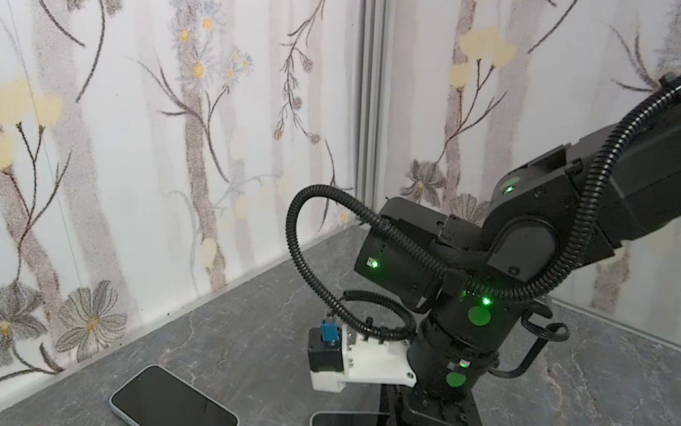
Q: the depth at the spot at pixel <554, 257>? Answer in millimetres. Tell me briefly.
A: Somewhere near 308 mm.
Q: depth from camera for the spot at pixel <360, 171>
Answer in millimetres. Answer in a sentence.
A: The spot at pixel <360, 171> sits about 955 mm away.
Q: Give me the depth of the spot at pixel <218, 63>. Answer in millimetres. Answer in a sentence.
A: The spot at pixel <218, 63> sits about 635 mm away.
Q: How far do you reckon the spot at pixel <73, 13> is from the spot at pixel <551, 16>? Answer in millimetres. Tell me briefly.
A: Just about 638 mm.
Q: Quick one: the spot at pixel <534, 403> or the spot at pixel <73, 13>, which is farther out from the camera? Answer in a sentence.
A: The more distant is the spot at pixel <534, 403>.
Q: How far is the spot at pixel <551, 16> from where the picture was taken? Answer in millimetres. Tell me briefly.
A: 700 mm, roughly.
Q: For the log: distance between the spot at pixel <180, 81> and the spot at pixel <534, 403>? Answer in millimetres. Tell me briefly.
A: Best guess: 571 mm.
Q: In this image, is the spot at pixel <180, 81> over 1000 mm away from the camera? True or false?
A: false
